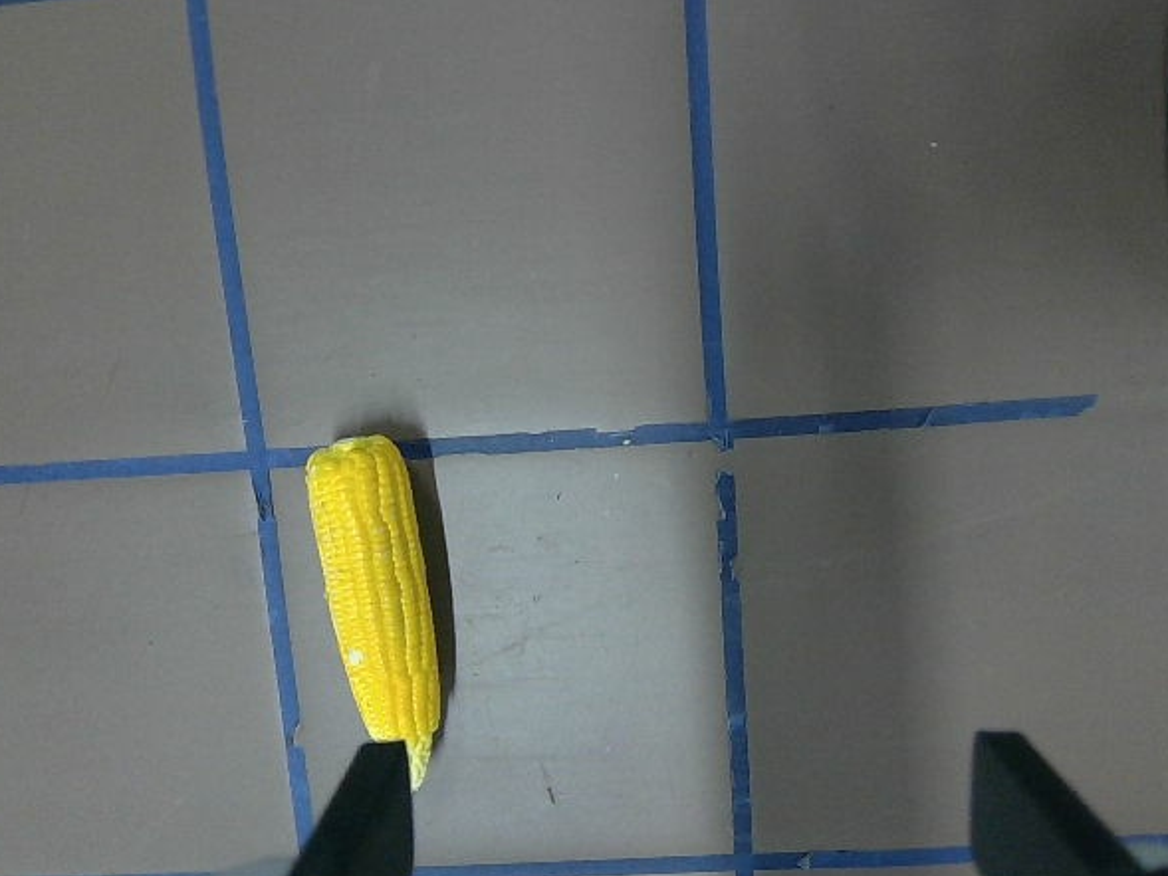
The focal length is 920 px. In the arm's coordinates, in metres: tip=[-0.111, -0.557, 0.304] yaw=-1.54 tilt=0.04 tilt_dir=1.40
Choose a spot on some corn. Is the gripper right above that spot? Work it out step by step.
Corn: pixel (373, 595)
Going straight down, the gripper lands at: (664, 475)
Gap right in the picture: about -0.143 m
Gap up in the picture: about -0.051 m
Picture right, in the arm's axes = (cos(yaw), sin(yaw)) = (cos(-1.54), sin(-1.54)) = (0.031, -1.000)
Picture up, in the arm's axes = (-sin(yaw), cos(yaw)) = (1.000, 0.031)
Move = gap right * picture right + gap up * picture up = -0.143 * (0.031, -1.000) + (-0.051) * (1.000, 0.031) = (-0.055, 0.141) m
New position = tip + move = (-0.111, -0.557) + (-0.055, 0.141) = (-0.166, -0.416) m
Distance to move = sqrt((-0.055)^2 + 0.141^2) = 0.151 m
Lined up (within 0.02 m)? 0.151 >= 0.02, so no
